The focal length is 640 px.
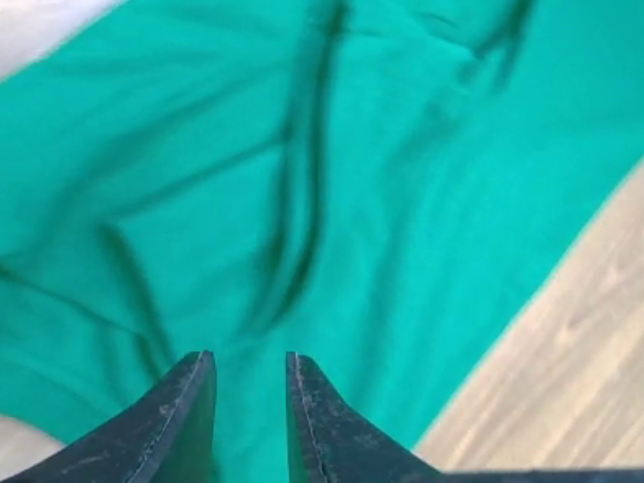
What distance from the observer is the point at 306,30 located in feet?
0.87

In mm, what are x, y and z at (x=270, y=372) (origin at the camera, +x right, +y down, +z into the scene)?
(-20, 52, 250)

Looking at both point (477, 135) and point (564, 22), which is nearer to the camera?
point (477, 135)

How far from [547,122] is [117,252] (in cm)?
22.1

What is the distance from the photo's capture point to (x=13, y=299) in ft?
0.69

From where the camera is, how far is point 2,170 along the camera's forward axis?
0.679ft

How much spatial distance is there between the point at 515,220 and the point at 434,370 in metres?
0.08

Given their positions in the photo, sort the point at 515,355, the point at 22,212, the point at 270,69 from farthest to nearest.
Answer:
the point at 515,355
the point at 270,69
the point at 22,212

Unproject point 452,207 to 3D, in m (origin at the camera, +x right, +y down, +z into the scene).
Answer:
(0.059, -0.015, 0.301)

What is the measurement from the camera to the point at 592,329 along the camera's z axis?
0.36 metres

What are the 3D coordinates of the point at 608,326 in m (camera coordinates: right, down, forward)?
(0.158, 0.047, 0.363)

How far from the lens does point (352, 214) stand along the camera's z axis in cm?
27.4

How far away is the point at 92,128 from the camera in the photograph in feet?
0.73

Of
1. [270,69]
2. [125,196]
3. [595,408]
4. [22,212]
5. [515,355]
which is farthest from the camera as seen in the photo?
[595,408]

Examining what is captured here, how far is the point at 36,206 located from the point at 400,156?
5.96 inches

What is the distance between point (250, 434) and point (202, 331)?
47 millimetres

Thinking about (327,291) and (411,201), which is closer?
(327,291)

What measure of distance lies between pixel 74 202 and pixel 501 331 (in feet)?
0.69

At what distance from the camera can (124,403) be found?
0.23 m

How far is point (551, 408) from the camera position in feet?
1.13

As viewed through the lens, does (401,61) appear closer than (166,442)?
No

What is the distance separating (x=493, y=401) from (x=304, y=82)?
182mm

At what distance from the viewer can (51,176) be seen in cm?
21.4
